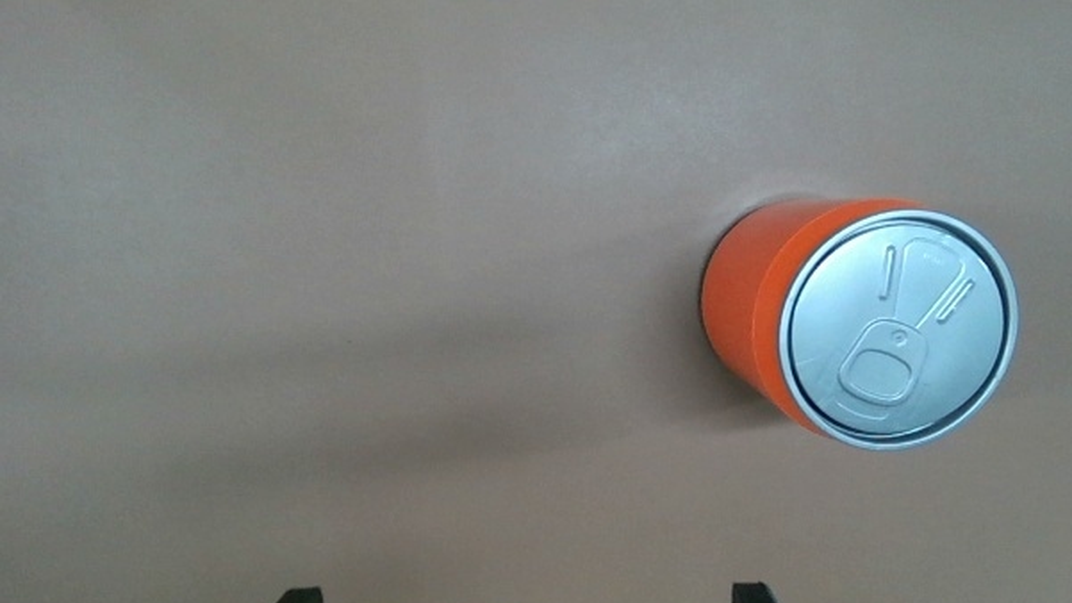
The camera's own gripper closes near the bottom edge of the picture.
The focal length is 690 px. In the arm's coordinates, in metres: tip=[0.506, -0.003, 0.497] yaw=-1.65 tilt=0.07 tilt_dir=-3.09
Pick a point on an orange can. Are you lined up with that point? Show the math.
Orange can: at (860, 323)
Going straight down, the gripper lands at: (554, 311)
Gap right in the image ≈ 0.208 m
Gap up in the image ≈ 0.016 m
Image right, in the arm's axes = (cos(yaw), sin(yaw)) = (cos(-1.65), sin(-1.65)) = (-0.079, -0.997)
Image up, in the arm's axes = (-sin(yaw), cos(yaw)) = (0.997, -0.079)
Move = gap right × image right + gap up × image up = 0.208 × (-0.079, -0.997) + 0.016 × (0.997, -0.079) = (0.000, -0.209) m
New position = tip + move = (0.506, -0.003) + (0.000, -0.209) = (0.506, -0.212) m
Distance to move = √(0.000² + (-0.209)²) = 0.209 m
Lined up (within 0.02 m)? 0.209 ≥ 0.02, so no
